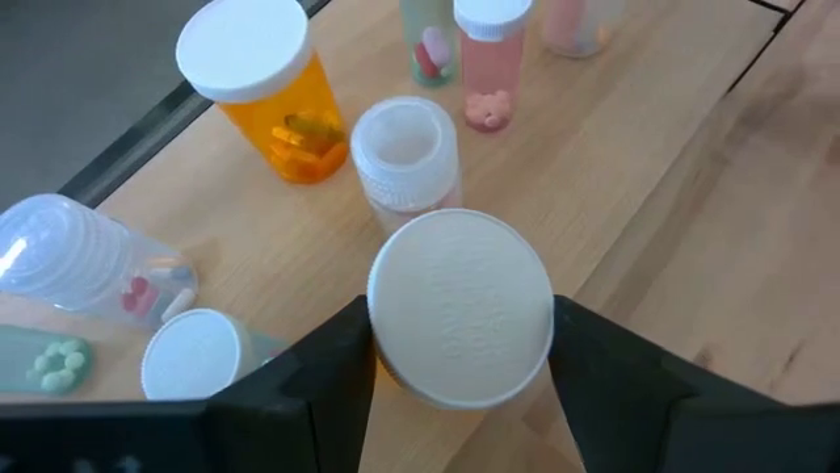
The real-world width of the white cap at pixel (x=458, y=309) is close to 4.2 cm.
Between the orange bottle at pixel (x=263, y=86) and the white cap at pixel (x=458, y=309), the object deeper in the scene is the orange bottle.
